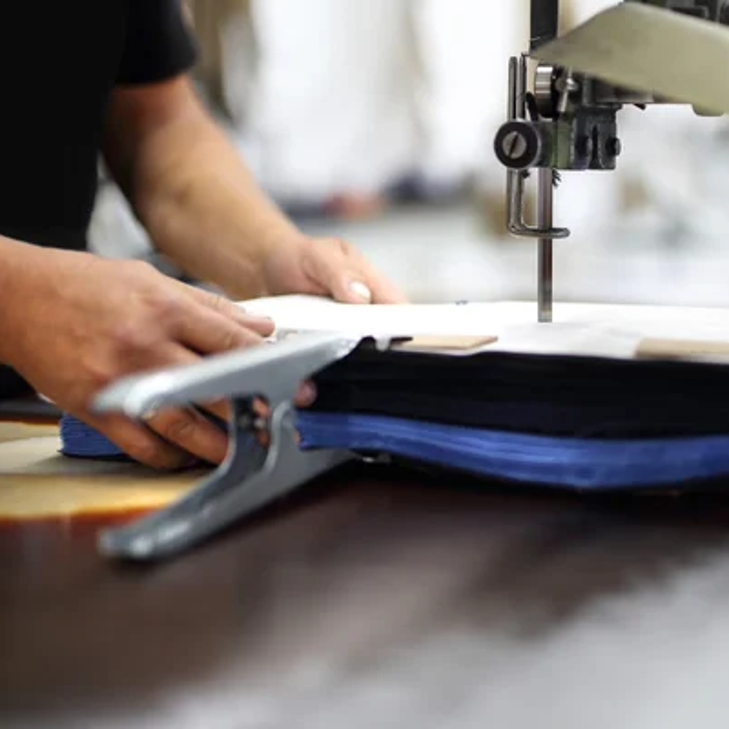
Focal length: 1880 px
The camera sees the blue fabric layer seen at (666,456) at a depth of 999 mm.
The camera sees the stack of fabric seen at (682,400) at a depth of 997 mm.
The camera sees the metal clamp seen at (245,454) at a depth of 981 mm.
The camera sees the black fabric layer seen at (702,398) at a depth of 993 mm.
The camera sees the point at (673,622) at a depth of 838 mm.
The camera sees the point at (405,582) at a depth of 882 mm.
